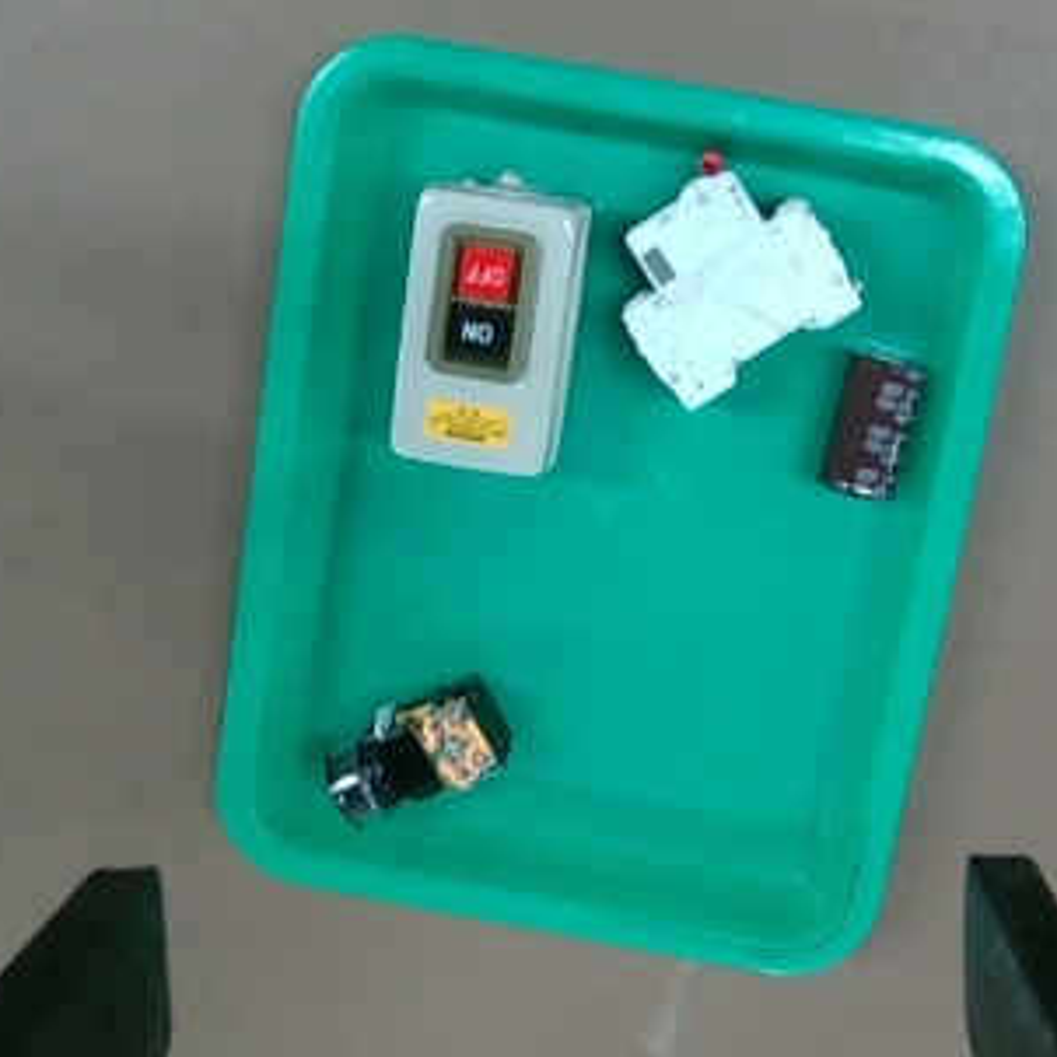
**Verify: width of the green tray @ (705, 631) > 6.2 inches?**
Yes.

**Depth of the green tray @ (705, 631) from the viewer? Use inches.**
21.1 inches.

